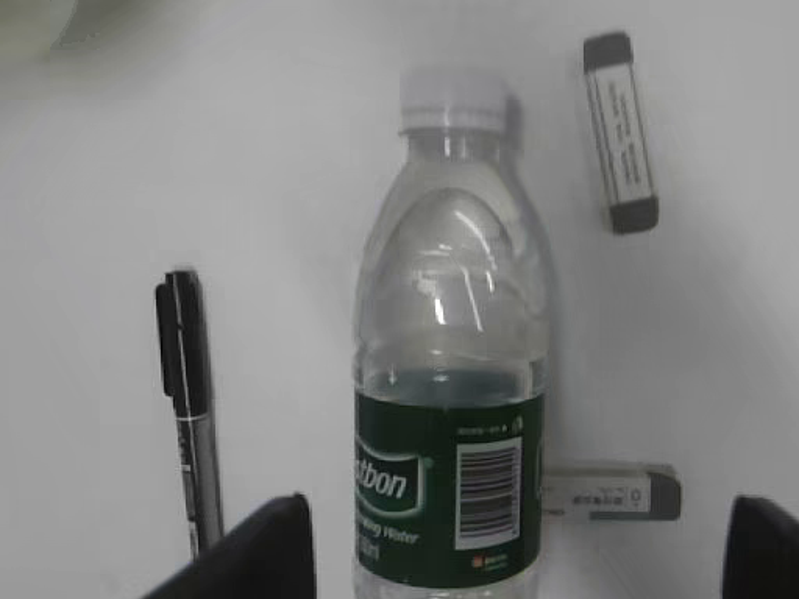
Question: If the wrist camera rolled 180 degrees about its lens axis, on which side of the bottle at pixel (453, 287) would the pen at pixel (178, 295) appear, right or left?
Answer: right

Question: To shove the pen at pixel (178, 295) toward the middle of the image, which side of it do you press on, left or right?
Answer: left

